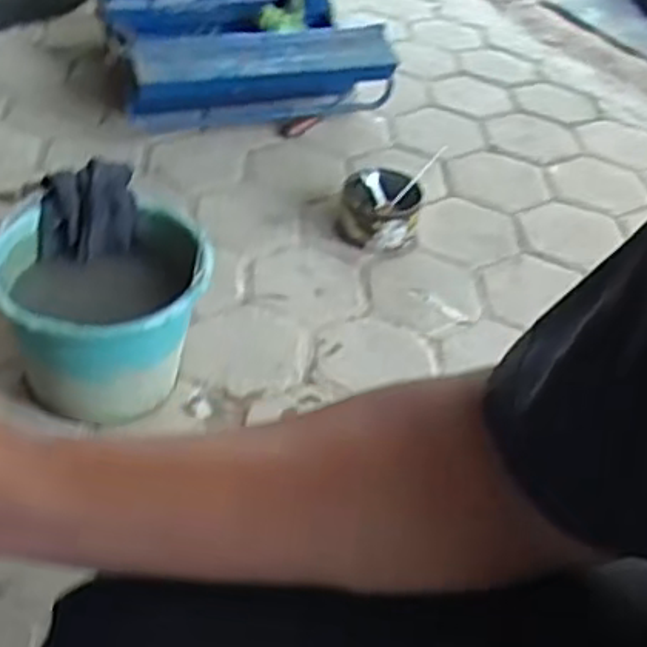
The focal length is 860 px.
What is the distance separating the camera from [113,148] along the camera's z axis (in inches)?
70.93

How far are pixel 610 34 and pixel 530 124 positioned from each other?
26.87 inches

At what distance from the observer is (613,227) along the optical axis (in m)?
1.592

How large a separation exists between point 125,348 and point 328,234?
0.565 m

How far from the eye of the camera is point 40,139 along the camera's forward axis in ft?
5.718

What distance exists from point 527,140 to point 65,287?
1048mm

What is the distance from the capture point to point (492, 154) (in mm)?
1762

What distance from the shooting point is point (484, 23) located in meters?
2.266

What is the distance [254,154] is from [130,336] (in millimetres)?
794

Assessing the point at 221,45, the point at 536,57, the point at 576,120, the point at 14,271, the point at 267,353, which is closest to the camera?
the point at 14,271

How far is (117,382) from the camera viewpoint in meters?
1.155

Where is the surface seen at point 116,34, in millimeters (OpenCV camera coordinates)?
(-429, -597, 1774)

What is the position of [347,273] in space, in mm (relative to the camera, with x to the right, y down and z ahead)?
(40, -86, 1485)

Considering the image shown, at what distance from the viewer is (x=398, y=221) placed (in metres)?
1.498

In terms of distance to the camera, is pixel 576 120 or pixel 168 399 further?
pixel 576 120

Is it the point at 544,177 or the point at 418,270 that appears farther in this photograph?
the point at 544,177

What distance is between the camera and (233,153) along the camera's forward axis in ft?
5.758

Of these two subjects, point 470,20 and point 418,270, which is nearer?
point 418,270

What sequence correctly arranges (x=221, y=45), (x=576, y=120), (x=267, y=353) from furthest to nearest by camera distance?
(x=576, y=120) → (x=221, y=45) → (x=267, y=353)

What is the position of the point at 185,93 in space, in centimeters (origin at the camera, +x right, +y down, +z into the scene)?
(-25.9, -43.0, 160.6)

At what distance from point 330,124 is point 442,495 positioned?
1493mm

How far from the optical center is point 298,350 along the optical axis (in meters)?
1.374

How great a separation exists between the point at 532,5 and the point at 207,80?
1.246 meters
